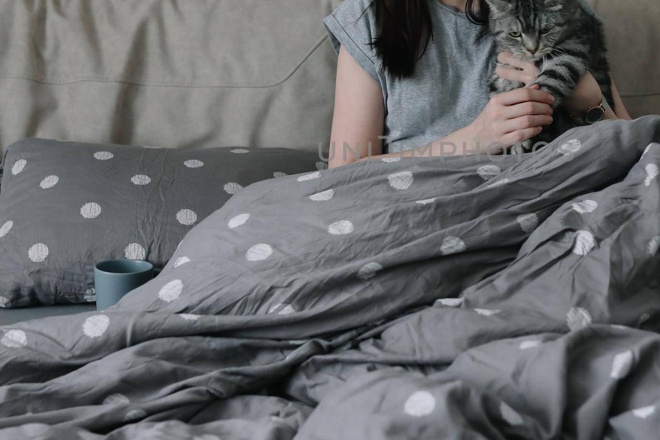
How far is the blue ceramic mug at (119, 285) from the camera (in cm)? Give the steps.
Edge pixels: (96, 308), (155, 268)
Actual size ≈ 10.9 cm
Size in pixels = √((155 − 96)² + (308 − 268)²) = 71 px
Focal length ≈ 860 px
Distance = focal length × actual size ÷ size in pixels = 860 × 10.9 ÷ 71 = 132.0 cm
